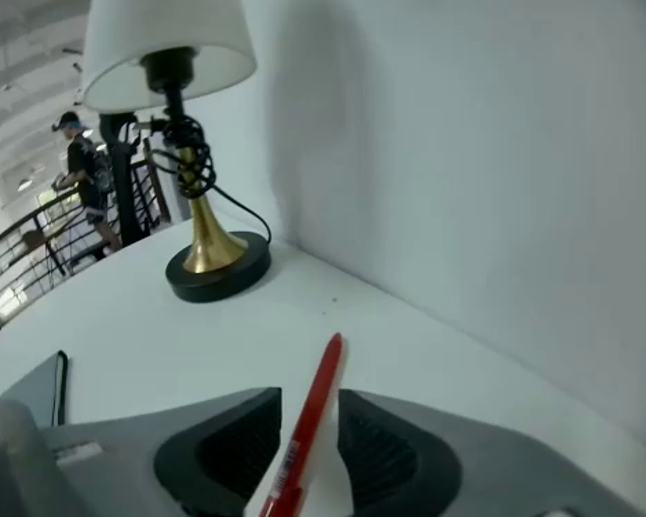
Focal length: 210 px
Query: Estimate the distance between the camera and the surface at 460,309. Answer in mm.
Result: 157
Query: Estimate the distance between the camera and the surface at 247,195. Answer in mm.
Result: 351
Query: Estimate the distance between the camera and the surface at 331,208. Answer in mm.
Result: 227
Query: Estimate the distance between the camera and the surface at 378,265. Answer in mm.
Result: 208
